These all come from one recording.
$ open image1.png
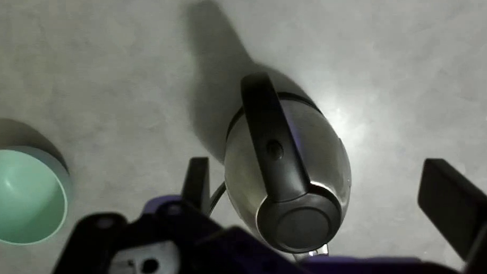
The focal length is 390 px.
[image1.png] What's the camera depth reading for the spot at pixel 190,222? 11.0 centimeters
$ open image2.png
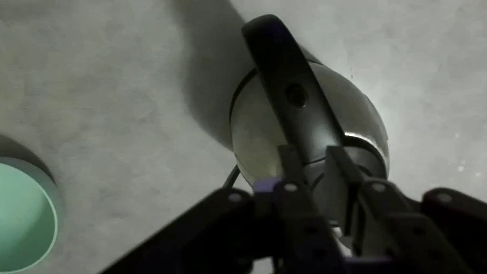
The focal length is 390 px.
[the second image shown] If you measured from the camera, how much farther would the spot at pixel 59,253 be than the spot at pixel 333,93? 23.2 centimeters
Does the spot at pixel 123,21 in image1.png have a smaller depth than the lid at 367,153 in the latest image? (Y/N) N
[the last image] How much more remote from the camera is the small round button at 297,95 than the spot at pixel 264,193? 15.2 centimeters
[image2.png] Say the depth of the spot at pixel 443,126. 54.4 centimeters
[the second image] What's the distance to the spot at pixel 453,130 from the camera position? 54.7 centimeters
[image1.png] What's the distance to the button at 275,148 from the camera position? 35.2 centimeters
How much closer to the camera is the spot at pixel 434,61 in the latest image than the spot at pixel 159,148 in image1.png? 8.7 centimeters
